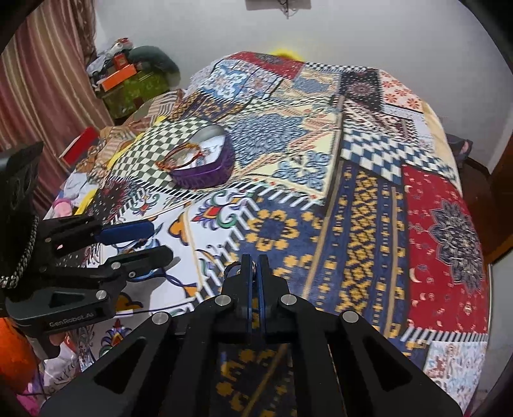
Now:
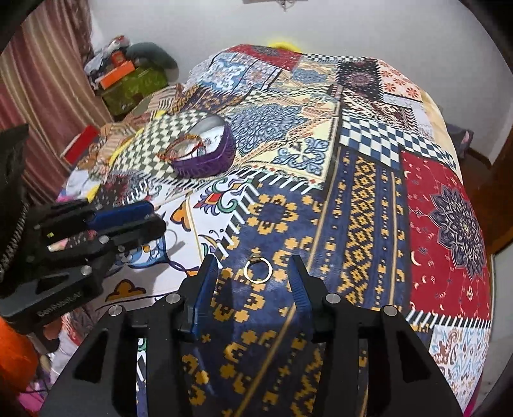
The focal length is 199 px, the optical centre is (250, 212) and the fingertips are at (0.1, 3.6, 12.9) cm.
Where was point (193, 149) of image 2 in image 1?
[193, 159]
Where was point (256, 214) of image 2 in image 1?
[255, 230]
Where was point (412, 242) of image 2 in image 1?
[411, 259]
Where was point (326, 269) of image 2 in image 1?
[326, 288]
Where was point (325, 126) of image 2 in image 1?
[327, 139]
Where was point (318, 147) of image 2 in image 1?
[320, 161]
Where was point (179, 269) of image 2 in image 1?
[176, 284]
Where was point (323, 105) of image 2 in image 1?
[325, 117]
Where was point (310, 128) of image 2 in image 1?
[312, 141]
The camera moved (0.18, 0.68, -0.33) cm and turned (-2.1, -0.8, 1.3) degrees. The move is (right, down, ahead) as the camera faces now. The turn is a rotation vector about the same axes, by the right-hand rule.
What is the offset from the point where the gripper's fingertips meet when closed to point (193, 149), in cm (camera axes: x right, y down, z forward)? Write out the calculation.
Same point in image 1: (193, 159)
Lens distortion: small
With the camera's turn undone = (193, 159) rotated by (2.1, 0.8, -1.3) degrees = (194, 153)
Parallax in y = 153 - 149 = 4 px, too small to triangulate
Depth by eye ≈ 24.3 cm
Right of the camera ≈ -7.3 cm
Down from the camera ≈ -8.2 cm
From the fingertips = (right, down, depth) - fingertips = (-7.3, -8.2, 24.3) - (0.1, 3.6, 12.9) = (-7.4, -11.8, 11.4) cm
Would the fingertips close on that exact spot? no
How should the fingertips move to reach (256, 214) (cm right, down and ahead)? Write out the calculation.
Same point in image 1: (255, 230)
Lens distortion: small
With the camera's turn undone = (255, 230) rotated by (2.1, 0.8, -1.3) degrees = (258, 223)
Parallax in y = 223 - 214 = 9 px, too small to triangulate
Depth by eye ≈ 16.5 cm
Right of the camera = (x - centre x) × depth / focal length = (256 - 250) × 16.5 / 199 = 0.5 cm
Down from the camera = (y - centre y) × depth / focal length = (214 - 212) × 16.5 / 199 = 0.2 cm
From the fingertips = (right, down, depth) - fingertips = (0.5, 0.2, 16.5) - (0.1, 3.6, 12.9) = (0.4, -3.4, 3.6) cm
Would the fingertips close on that exact spot? no
